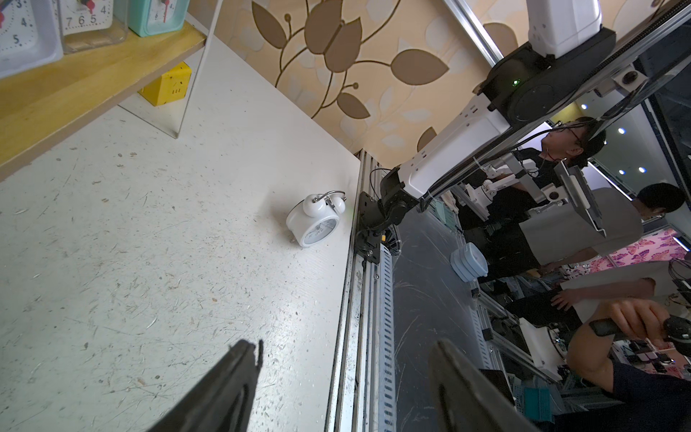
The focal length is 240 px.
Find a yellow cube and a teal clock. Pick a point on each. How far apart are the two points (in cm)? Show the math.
Yellow cube: pixel (166, 90), depth ≈ 37.8 cm
Teal clock: pixel (157, 17), depth ≈ 22.6 cm
Gap across the image ≈ 10.4 cm
Depth gap = 37.8 − 22.6 = 15.2 cm
Distance = √(gap across the image² + depth gap²) = √(10.4² + 15.2²) = 18.4 cm
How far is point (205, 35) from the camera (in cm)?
29.0
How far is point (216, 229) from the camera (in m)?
0.35
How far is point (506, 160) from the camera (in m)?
0.74
